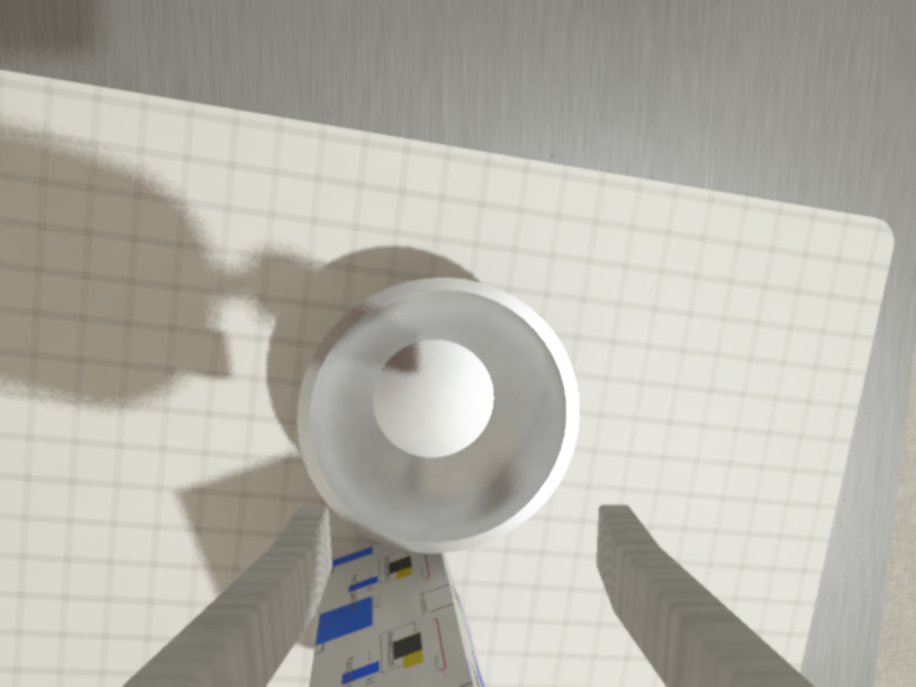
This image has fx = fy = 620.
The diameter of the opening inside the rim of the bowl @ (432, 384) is 9 cm.
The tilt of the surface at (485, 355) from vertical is 50°.
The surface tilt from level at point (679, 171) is 0°.
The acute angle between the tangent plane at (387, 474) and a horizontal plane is 46°.
